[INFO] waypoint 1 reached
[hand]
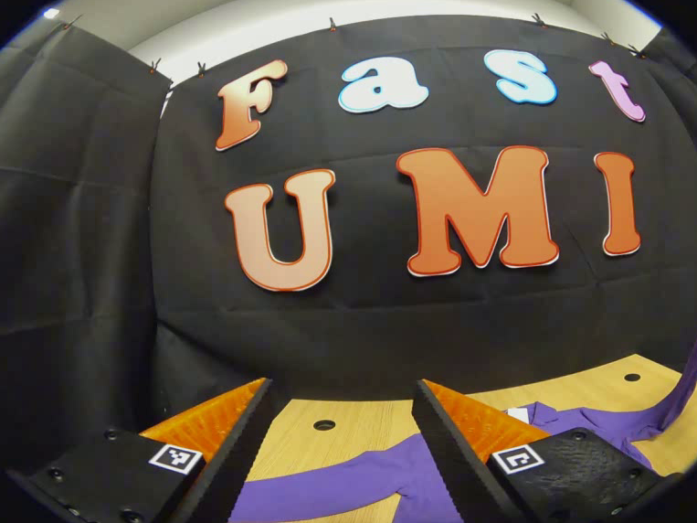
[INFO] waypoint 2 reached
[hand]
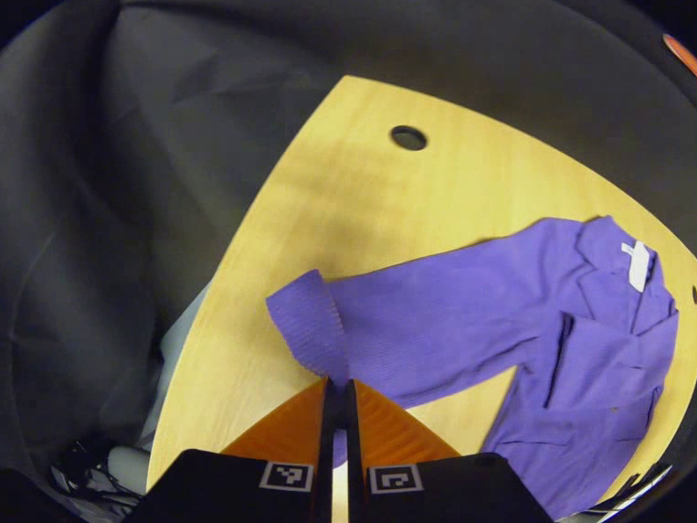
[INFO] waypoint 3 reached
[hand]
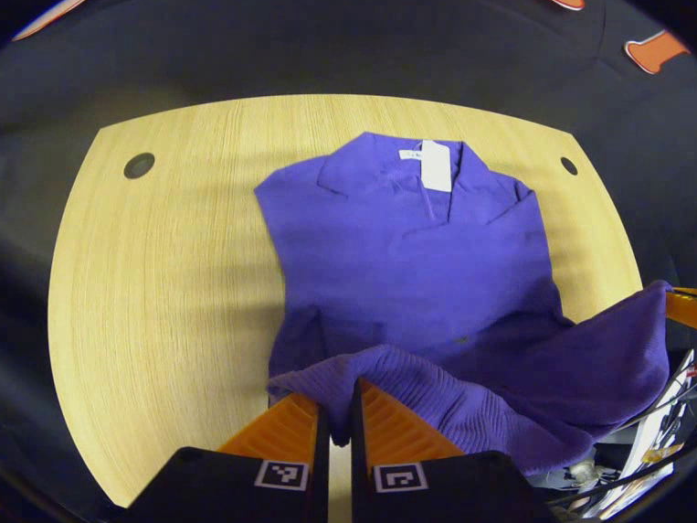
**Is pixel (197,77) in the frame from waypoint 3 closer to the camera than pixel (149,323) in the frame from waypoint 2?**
Yes.

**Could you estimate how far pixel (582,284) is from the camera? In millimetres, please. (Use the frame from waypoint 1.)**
559 mm.

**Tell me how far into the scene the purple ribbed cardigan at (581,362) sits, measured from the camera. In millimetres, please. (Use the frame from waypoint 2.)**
264 mm.

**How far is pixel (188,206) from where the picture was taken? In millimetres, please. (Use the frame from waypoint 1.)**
822 mm.

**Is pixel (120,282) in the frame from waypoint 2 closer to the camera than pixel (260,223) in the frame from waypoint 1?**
Yes.

